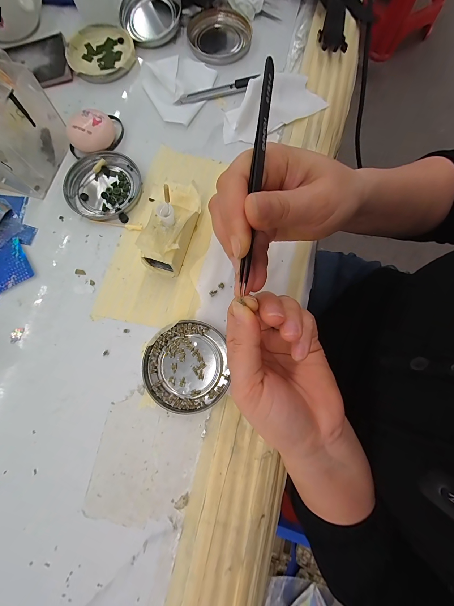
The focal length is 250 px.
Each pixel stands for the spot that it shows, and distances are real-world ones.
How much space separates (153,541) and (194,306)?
0.198 metres

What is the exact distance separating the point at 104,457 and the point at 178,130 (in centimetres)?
34.2

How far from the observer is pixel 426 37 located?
4.517 feet

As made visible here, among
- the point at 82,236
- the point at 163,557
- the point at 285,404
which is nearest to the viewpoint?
the point at 285,404

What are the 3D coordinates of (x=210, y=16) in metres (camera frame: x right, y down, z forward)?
(-0.021, -0.360, 0.316)

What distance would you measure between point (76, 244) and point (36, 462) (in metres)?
0.204

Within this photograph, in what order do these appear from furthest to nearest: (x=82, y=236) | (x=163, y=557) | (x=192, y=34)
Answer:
(x=192, y=34) → (x=82, y=236) → (x=163, y=557)

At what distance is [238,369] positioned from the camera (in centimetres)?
15.7

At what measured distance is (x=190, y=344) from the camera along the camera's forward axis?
0.771ft

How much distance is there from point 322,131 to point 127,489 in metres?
0.404

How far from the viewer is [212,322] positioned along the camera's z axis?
0.238 meters

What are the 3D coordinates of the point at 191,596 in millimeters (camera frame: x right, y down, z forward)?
(-27, 225, 193)

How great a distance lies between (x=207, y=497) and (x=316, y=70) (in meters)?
0.463

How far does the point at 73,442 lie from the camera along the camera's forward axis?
220mm

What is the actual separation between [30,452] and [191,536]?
0.508 feet

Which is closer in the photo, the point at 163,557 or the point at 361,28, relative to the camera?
the point at 163,557

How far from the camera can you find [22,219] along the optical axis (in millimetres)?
265

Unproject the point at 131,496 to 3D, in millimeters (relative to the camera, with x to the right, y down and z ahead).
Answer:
(-81, 163, 212)

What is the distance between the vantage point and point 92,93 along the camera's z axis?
297mm

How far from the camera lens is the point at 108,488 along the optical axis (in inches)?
8.37

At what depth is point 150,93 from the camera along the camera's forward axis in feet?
0.962

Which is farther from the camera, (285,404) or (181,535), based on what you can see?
(181,535)

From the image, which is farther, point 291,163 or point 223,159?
point 223,159
